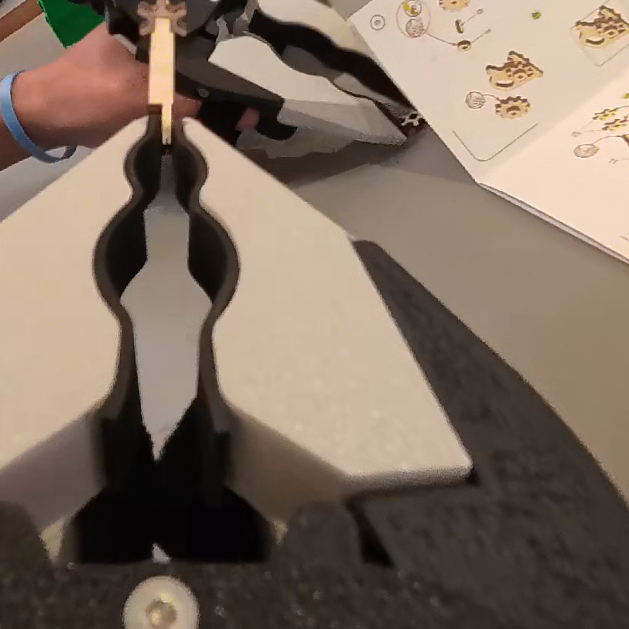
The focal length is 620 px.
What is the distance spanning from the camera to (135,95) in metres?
0.298

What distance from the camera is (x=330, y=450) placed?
0.072 metres

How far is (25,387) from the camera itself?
0.070 metres

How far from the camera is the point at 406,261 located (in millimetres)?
267

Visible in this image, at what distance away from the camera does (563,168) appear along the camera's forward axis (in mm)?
263

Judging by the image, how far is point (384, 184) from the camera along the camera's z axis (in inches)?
11.72

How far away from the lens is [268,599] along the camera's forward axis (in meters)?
0.057

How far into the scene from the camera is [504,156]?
27.7 cm

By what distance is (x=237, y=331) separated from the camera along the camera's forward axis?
0.082 metres

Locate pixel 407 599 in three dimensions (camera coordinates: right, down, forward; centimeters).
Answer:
(0.6, 2.2, 5.9)
